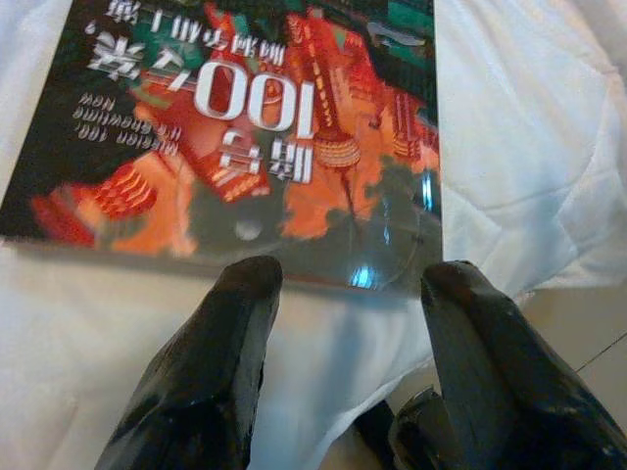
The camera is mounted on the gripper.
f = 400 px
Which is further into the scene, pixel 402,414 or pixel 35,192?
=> pixel 402,414
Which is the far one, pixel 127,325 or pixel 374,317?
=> pixel 374,317
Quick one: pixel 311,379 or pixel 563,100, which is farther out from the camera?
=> pixel 563,100
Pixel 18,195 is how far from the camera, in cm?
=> roughly 11.7 cm
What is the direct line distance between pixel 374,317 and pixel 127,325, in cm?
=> roughly 9.1 cm
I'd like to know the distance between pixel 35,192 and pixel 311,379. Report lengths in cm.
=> roughly 11.1 cm
